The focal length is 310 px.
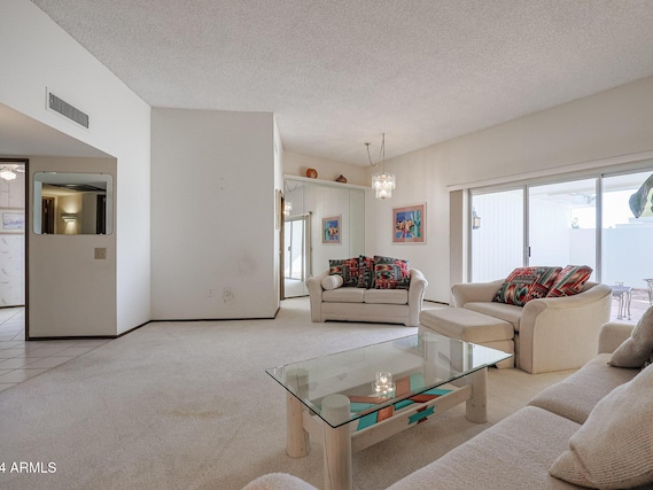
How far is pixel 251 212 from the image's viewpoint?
448cm

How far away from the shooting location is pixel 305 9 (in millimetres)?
2417

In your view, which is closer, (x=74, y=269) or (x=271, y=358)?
(x=271, y=358)

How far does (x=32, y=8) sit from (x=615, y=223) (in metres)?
6.01

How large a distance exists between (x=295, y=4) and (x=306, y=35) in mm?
345

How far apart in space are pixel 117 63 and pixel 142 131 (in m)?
0.95

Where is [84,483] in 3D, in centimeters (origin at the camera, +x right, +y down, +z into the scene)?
(-108, 107, 146)

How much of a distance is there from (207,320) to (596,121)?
18.1ft

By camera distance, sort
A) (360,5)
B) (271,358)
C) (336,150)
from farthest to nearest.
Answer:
(336,150) → (271,358) → (360,5)

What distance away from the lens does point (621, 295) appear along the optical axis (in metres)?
3.50

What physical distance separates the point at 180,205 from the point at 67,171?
47.5 inches

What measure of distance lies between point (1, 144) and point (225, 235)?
2.30 metres

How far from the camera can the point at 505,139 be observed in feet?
14.6

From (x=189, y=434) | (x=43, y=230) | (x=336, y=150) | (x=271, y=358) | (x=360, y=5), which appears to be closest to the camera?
(x=189, y=434)

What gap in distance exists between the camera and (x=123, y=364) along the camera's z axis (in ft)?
9.40

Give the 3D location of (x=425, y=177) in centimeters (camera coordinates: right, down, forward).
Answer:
(184, -125, 571)

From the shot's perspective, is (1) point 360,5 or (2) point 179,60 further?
(2) point 179,60

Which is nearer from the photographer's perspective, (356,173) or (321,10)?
(321,10)

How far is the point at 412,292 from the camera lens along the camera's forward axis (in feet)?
13.6

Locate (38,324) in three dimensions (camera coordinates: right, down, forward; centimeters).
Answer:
(-316, 87, 360)

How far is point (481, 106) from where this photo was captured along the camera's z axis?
3961 millimetres

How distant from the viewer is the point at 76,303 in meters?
3.64

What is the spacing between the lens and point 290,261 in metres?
6.83
